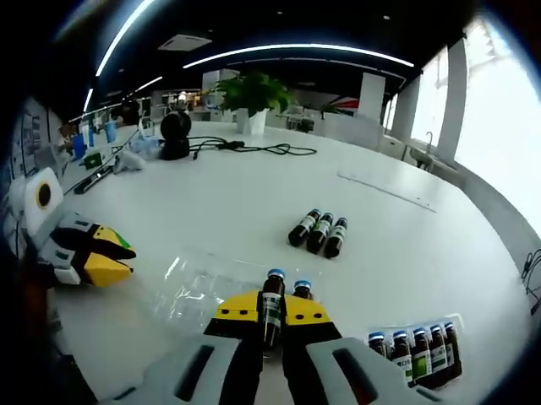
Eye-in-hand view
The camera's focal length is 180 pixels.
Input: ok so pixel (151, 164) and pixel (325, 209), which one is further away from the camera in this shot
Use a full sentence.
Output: Comparing pixel (151, 164) with pixel (325, 209), the object at greater depth is pixel (151, 164).
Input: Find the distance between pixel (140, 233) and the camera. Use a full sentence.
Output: Along the camera's viewing axis, pixel (140, 233) is 18.8 cm out.
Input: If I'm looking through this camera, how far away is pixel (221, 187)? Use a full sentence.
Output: From the viewpoint of this photo, pixel (221, 187) is 31.4 cm away.
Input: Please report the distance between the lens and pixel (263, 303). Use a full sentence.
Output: In this image, the depth of pixel (263, 303) is roughly 9.7 cm.
